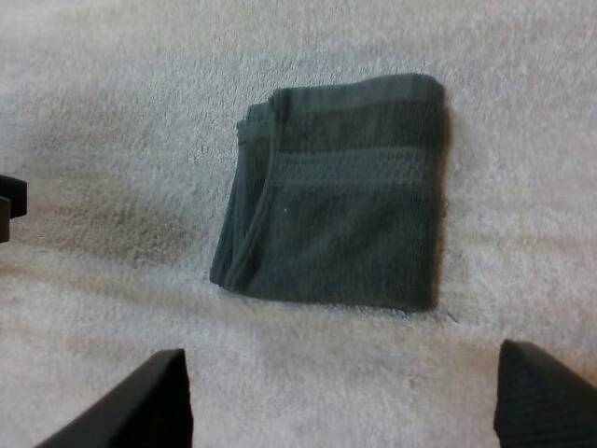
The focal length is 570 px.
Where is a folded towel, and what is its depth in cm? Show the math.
Position in the image: (340, 191)
Edge pixels: (322, 303), (339, 85)
Apparent span = sqrt((339 - 322)^2 + (303 - 85)^2) = 219 px
Actual span ≈ 16.9 cm
Distance = focal length * actual span / apparent span = 570 * 16.9 / 219 = 44.0 cm
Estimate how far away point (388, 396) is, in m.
0.36
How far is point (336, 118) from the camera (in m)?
0.43
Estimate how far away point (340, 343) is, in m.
0.38
